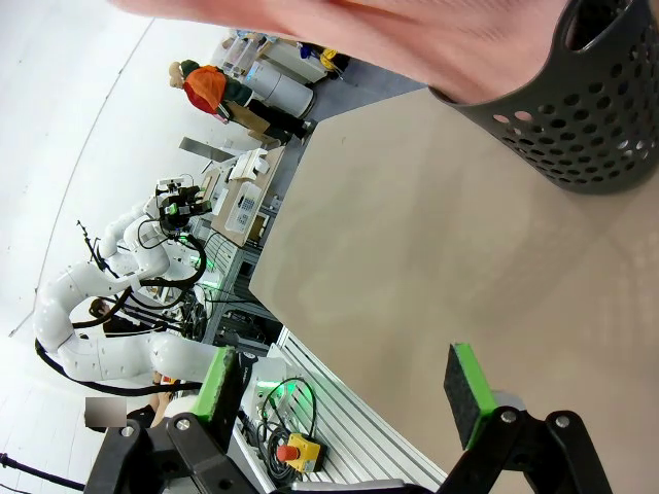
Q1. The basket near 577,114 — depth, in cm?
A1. Its depth is about 22.6cm.

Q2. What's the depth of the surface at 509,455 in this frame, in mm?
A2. It's 81mm away.

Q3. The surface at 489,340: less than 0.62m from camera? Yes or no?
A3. yes

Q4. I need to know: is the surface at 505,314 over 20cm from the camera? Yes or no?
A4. yes

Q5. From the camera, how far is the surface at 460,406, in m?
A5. The depth is 0.116m.

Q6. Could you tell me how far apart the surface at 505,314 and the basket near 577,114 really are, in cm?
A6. Straight line: 25.3cm.

